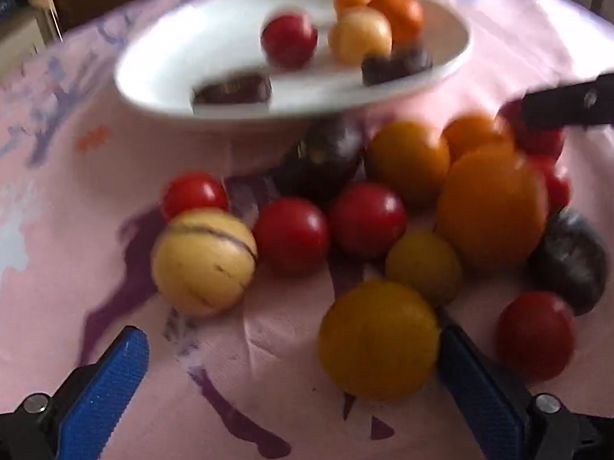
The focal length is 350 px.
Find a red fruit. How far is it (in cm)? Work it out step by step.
Location: (291, 228)
Edges: (291, 197), (291, 274)
Size in the image = 274 - 197 = 77 px
Real size ≈ 2.8 cm
Depth = focal length × real size / size in the image = 350 × 2.8 / 77 = 12.7 cm
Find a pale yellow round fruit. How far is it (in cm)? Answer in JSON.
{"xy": [202, 261], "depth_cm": 11.1}
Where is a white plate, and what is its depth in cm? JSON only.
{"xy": [211, 39], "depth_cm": 27.5}
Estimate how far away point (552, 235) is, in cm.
10.7
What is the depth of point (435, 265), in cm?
11.0
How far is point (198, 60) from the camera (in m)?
0.256
